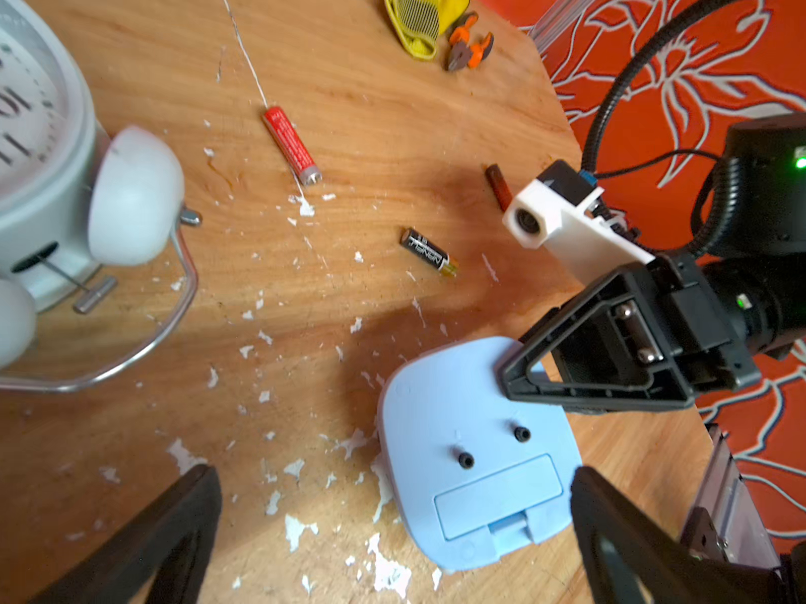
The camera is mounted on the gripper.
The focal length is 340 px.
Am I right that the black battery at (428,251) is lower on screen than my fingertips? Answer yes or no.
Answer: No.
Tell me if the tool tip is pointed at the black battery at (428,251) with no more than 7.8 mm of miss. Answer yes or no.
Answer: No.
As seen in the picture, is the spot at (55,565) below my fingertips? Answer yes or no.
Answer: Yes.
